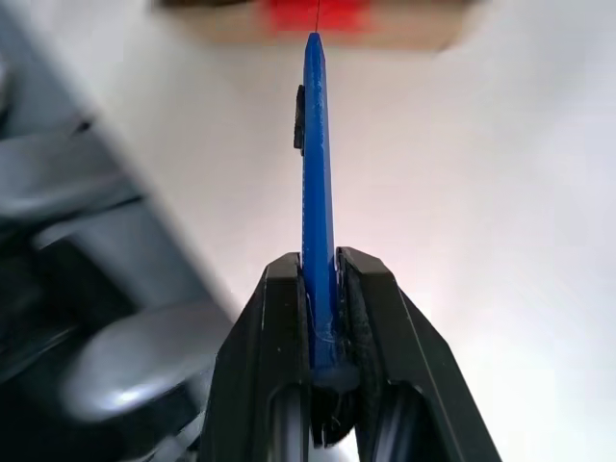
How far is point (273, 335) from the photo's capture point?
62mm

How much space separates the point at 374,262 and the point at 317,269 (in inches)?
0.49

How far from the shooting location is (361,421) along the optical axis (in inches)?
2.59

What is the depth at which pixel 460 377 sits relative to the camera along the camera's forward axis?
60mm

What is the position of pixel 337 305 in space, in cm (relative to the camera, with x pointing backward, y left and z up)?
(-7.6, -0.7, -1.5)

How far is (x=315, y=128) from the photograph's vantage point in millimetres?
102

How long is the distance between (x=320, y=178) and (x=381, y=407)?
0.055m

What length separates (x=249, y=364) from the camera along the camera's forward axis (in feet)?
0.198

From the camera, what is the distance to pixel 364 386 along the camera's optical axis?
64 millimetres

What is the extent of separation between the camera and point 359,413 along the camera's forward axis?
6.6 centimetres

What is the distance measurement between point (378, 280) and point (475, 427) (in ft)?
0.095

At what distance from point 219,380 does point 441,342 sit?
0.037 m

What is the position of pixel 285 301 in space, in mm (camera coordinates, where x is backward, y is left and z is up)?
(-69, 3, -13)

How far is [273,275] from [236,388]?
24 mm

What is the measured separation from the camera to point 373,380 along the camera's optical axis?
0.060m

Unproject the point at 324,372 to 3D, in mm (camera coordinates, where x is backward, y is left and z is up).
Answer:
(-66, -4, -25)

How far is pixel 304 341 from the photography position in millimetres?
62

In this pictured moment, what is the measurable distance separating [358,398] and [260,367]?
0.020 meters
